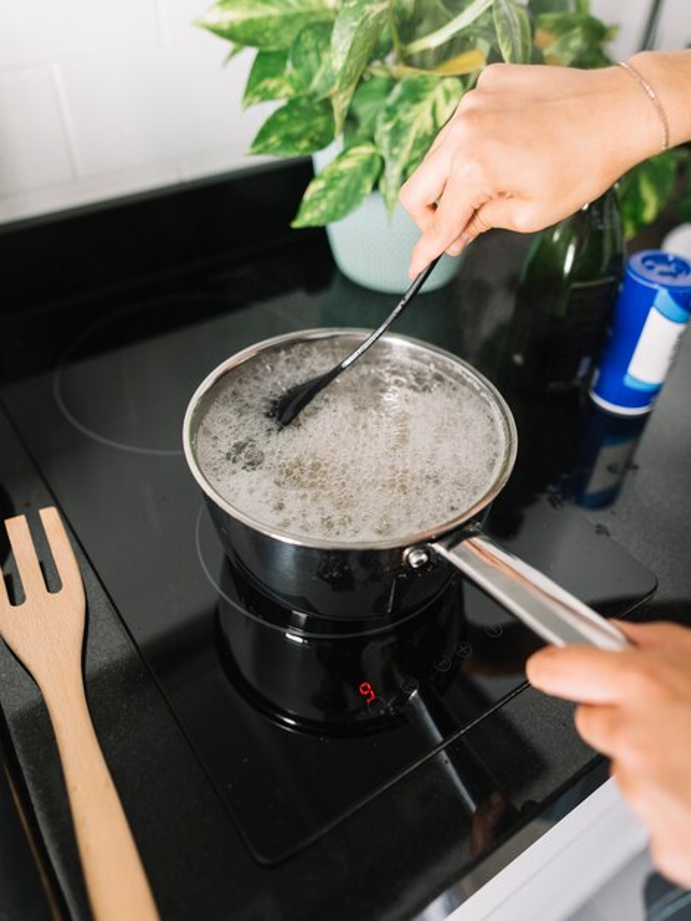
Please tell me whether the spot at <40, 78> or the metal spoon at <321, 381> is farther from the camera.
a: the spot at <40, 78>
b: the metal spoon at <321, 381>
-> a
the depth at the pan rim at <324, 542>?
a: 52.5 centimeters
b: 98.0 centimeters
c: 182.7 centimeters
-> a
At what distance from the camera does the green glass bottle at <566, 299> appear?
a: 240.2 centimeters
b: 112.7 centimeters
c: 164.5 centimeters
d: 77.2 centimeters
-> d
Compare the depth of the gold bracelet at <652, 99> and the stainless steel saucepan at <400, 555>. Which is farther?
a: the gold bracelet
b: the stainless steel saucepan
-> a
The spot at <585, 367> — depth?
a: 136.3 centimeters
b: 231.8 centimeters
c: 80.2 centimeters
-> c
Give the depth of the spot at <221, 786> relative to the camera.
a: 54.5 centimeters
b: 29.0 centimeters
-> a
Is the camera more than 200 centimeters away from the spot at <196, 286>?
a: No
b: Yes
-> a
